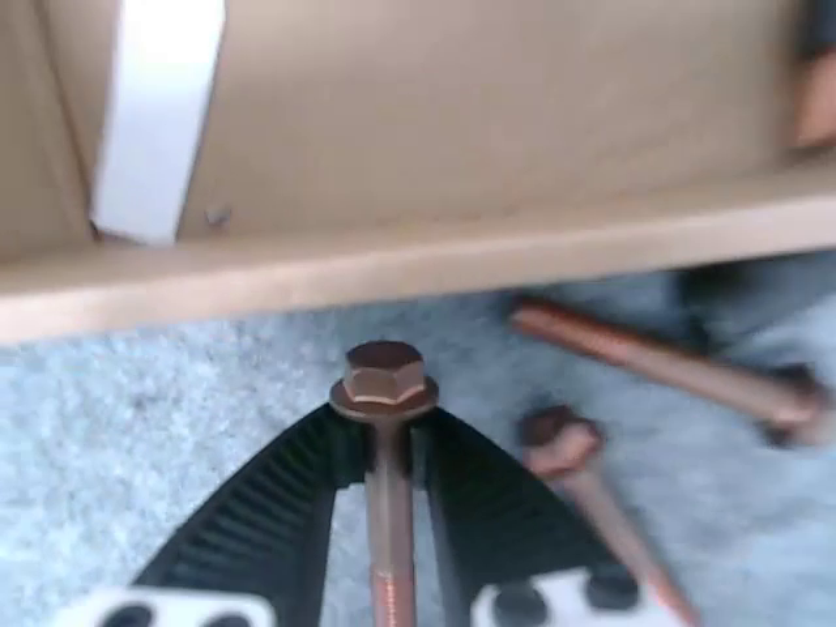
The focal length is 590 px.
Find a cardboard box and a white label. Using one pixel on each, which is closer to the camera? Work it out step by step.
Cardboard box: at (391, 267), depth ~ 6.6 cm
White label: at (157, 116), depth ~ 12.4 cm
Compare the depths: 6.6 < 12.4
Answer: cardboard box
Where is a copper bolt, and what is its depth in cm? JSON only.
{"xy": [383, 383], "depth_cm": 10.8}
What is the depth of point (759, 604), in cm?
15.2
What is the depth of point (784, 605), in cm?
15.2
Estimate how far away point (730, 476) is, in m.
0.145
